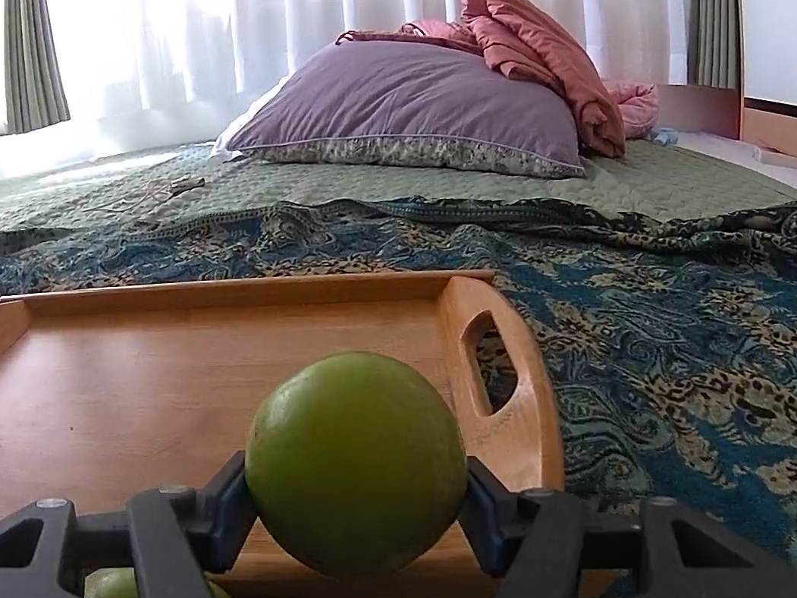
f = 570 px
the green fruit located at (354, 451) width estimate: 4.5 cm
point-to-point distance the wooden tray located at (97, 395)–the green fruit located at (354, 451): 22.7 cm
